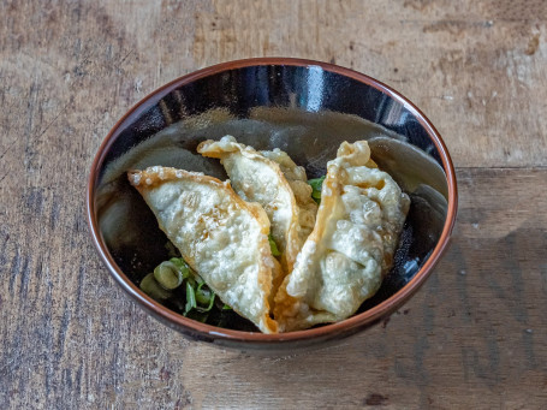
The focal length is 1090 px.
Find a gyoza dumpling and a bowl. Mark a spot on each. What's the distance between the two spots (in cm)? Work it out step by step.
Gyoza dumpling: at (344, 244), depth ≈ 43.3 cm
Bowl: at (296, 130), depth ≈ 49.4 cm
Offset in the image plane ≈ 5.3 cm
Depth offset = 49.4 - 43.3 = 6.1 cm
Distance = sqrt(offset in the image plane^2 + depth offset^2) = sqrt(5.3^2 + 6.1^2) = 8.1 cm
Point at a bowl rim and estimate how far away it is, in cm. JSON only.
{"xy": [298, 334], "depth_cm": 40.2}
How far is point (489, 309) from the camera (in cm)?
48.0
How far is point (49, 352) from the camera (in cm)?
46.9
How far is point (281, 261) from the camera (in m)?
0.45
